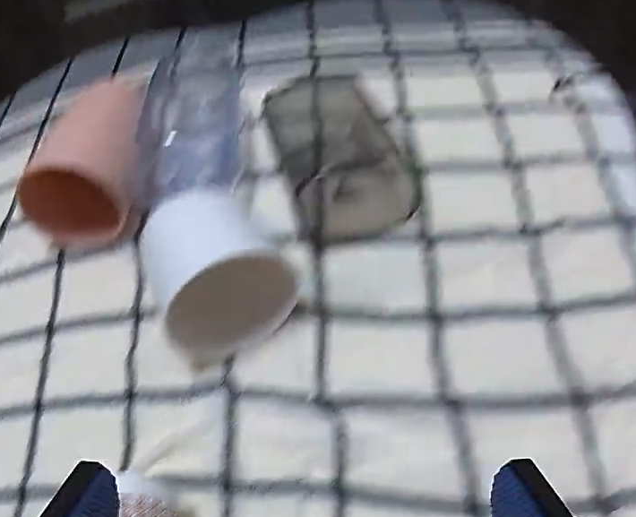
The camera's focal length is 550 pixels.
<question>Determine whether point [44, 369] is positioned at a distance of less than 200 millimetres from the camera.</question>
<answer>no</answer>
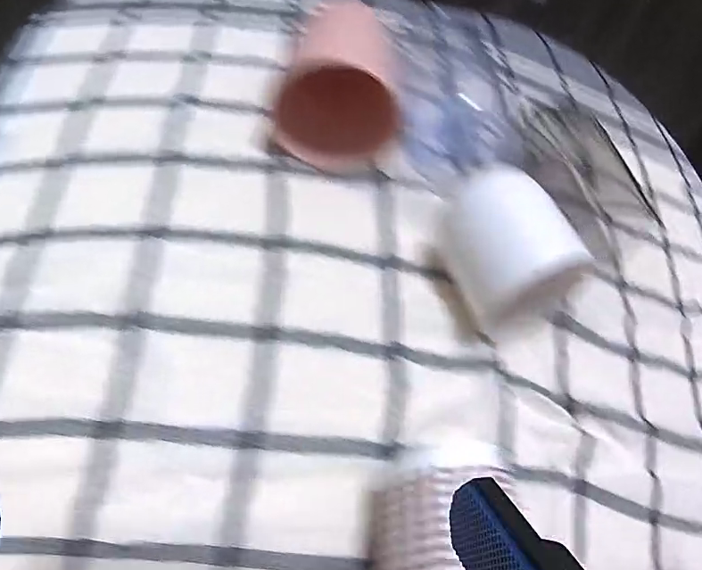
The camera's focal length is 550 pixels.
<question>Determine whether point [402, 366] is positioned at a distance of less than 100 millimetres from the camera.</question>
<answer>no</answer>
